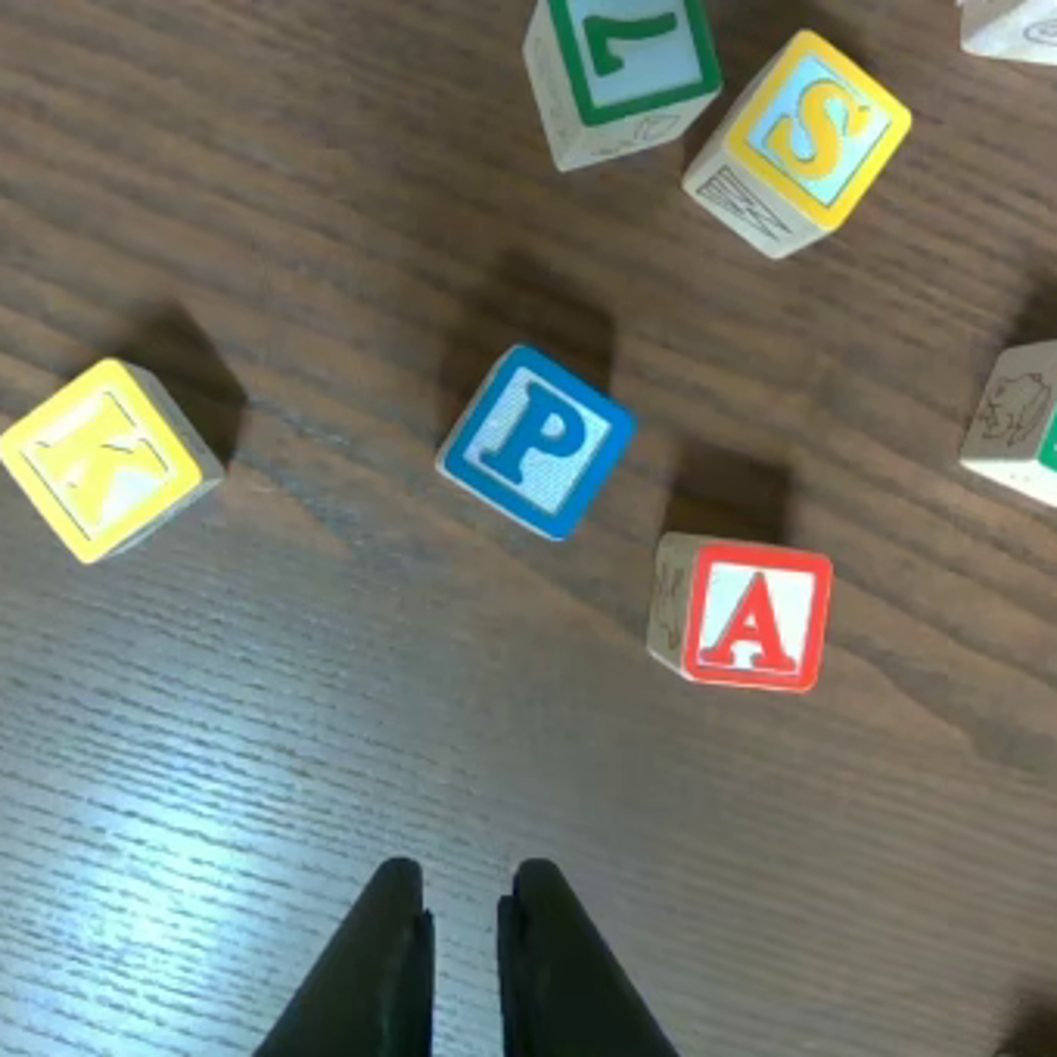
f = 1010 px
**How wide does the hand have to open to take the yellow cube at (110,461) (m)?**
0.033 metres

